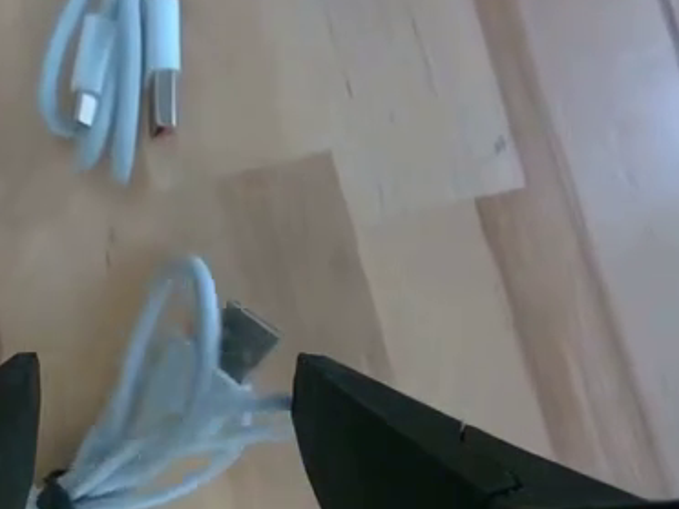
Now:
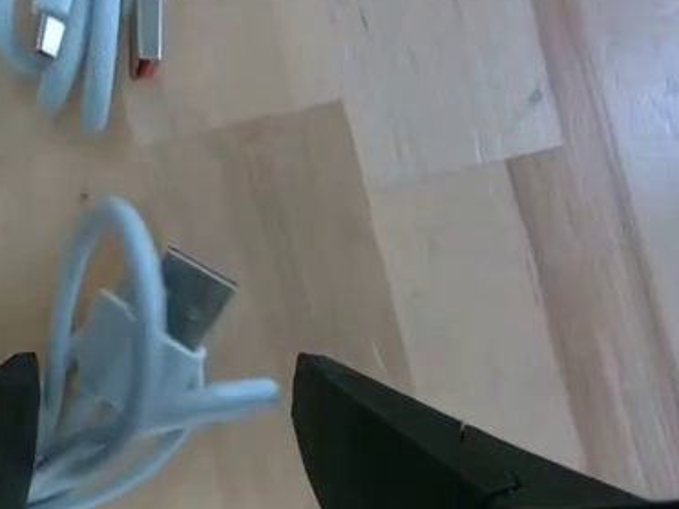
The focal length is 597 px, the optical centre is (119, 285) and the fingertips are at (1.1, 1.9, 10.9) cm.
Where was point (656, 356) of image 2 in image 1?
[618, 370]
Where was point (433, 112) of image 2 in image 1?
[410, 159]
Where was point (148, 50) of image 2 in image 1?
[165, 118]
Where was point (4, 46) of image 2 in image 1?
[48, 117]
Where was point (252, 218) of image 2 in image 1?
[255, 250]
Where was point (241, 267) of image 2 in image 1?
[246, 291]
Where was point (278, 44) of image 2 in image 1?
[274, 106]
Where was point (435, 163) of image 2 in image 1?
[412, 202]
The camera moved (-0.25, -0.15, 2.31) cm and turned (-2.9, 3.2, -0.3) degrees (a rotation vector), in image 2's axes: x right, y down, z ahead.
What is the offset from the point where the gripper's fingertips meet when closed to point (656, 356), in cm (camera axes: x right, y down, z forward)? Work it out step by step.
Match in image 1: (618, 370)
Lens distortion: small
With the camera's turn undone = (618, 370) rotated by (2.9, -3.2, 0.3) degrees = (561, 339)
Disparity in x = 561 - 656 = -95 px
Pixels from centre = 561 - 119 = 442 px
Depth = (focal length * move right - pixels from centre * move ahead) / disparity = (597 * (-0.25) - 442 * 2.31) / (-95) = (-149.25 - 1021.02) / (-95) = -1170.27 / (-95) = 12.3 cm
Right of the camera = (x - centre x) * depth / focal length = (656 - 119) * 12.3 / 597 = 11.1 cm
Down from the camera = (y - centre y) * depth / focal length = (356 - 285) * 12.3 / 597 = 1.5 cm
Offset = (right, down, depth) - fingertips = (11.1, 1.5, 12.3) - (1.1, 1.9, 10.9) = (10.0, -0.4, 1.4) cm
Would the fingertips close on that exact spot? no
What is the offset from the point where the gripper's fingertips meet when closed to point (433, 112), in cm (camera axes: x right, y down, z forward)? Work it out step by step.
Match in image 1: (410, 159)
Lens distortion: small
With the camera's turn undone = (410, 159) rotated by (2.9, -3.2, 0.3) degrees = (374, 132)
Disparity in x = 374 - 433 = -59 px
Pixels from centre = 374 - 119 = 255 px
Depth = (focal length * move right - pixels from centre * move ahead) / disparity = (597 * (-0.25) - 255 * 2.31) / (-59) = (-149.25 - 589.05) / (-59) = -738.3 / (-59) = 12.5 cm
Right of the camera = (x - centre x) * depth / focal length = (433 - 119) * 12.5 / 597 = 6.6 cm
Down from the camera = (y - centre y) * depth / focal length = (112 - 285) * 12.5 / 597 = -3.6 cm
Offset = (right, down, depth) - fingertips = (6.6, -3.6, 12.5) - (1.1, 1.9, 10.9) = (5.5, -5.5, 1.6) cm
Would the fingertips close on that exact spot? no
